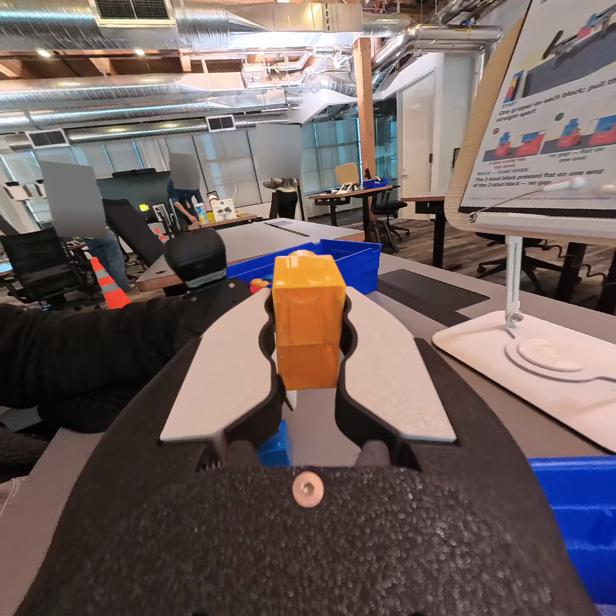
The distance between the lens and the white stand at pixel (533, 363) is 29.9 centimetres.
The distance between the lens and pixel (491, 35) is 359.4 centimetres.
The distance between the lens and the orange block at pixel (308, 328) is 12.0 centimetres.
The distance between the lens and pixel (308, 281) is 11.4 centimetres.
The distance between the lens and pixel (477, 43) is 371.6 centimetres.
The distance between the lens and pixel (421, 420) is 6.6 centimetres.
